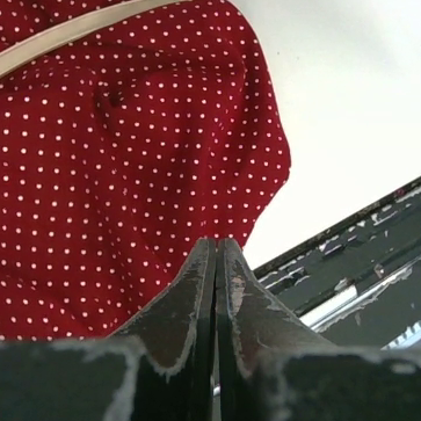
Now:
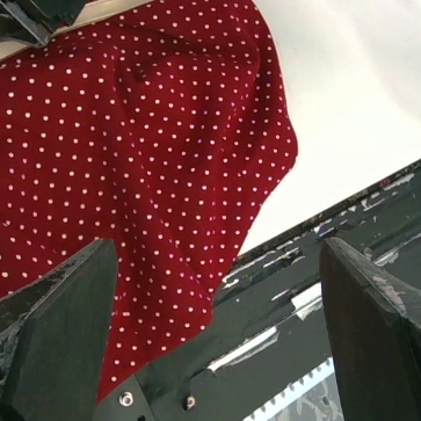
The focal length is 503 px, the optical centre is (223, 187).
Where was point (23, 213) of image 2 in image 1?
[5, 248]
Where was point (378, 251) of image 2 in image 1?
[390, 267]
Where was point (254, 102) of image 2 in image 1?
[243, 113]
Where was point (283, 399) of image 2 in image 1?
out of view
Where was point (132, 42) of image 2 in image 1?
[112, 61]
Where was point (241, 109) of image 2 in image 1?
[230, 122]
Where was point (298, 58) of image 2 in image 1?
[299, 65]
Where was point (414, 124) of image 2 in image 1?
out of view
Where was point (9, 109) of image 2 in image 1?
out of view
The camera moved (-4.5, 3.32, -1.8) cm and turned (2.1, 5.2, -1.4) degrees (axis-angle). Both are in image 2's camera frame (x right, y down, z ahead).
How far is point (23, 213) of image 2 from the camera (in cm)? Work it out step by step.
Match in image 1: (5, 248)
Lens distortion: small
Without the rotation = (5, 248) rotated by (-2.1, -5.2, 1.4) degrees = (-55, 264)
Shift in x = -55 - 23 = -78 px
Pixels from centre = -55 - 223 = -278 px
Depth = (focal length * move right - pixels from centre * move ahead) / shift = (503 * (-4.5) - (-278) * (-1.8)) / (-78) = (-2263.5 - 500.4) / (-78) = -2763.9 / (-78) = 35.4 cm
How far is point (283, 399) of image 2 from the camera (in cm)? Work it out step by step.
Match in image 1: out of view, so can't triangulate
Depth by eye ~ 44.1 cm
